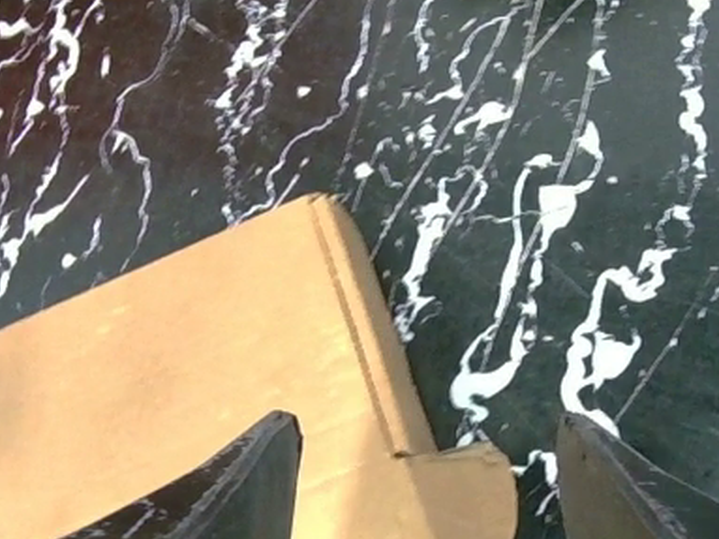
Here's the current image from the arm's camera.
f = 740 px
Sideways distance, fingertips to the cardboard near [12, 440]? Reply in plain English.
Close to 141 millimetres to the left.
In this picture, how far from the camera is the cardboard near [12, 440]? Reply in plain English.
244 millimetres, roughly.
